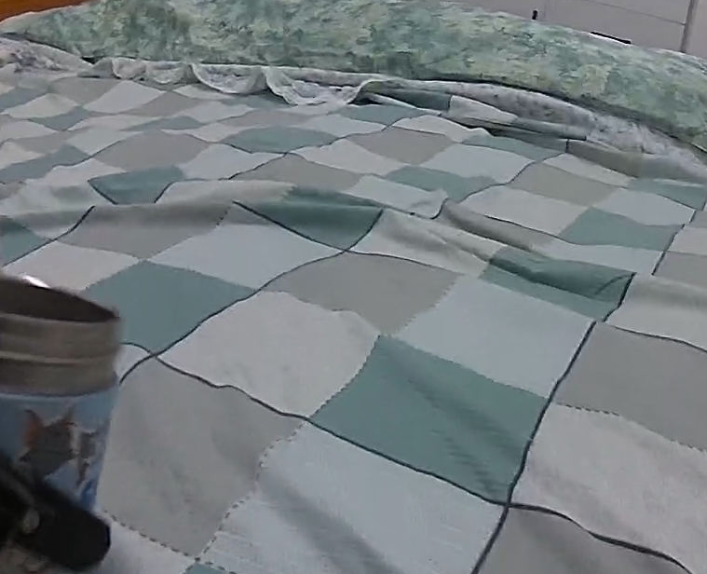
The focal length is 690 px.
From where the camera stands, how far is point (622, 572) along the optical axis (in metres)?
0.226

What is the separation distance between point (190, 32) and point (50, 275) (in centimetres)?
98.6

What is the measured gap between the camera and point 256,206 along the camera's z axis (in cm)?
57.2

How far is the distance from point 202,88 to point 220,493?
0.955 m

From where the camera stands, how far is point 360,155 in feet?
2.569

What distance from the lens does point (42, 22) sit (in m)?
1.406

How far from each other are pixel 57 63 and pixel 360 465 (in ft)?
4.449

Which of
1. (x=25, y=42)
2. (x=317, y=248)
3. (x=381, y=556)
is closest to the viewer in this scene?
(x=381, y=556)

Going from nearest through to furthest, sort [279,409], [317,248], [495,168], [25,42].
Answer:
[279,409] < [317,248] < [495,168] < [25,42]

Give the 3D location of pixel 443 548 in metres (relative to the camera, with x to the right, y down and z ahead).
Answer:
(0.033, 0.095, 0.240)

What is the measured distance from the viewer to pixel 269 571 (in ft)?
0.748

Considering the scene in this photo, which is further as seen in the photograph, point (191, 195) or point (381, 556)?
point (191, 195)

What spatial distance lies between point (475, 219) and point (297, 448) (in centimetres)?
36.3

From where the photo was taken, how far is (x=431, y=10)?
45.62 inches

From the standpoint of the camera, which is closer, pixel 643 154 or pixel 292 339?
pixel 292 339

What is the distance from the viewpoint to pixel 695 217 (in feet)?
2.270

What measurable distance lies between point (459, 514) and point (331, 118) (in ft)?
2.442

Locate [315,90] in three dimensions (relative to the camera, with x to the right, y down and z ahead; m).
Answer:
(-0.063, -0.315, 1.073)

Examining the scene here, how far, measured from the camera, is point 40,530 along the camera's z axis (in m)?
0.145

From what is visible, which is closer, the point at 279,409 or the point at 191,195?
the point at 279,409

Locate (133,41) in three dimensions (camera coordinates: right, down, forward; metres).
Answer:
(-0.461, -0.542, 1.359)

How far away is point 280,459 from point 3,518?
0.167m

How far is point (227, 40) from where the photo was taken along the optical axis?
1278 millimetres
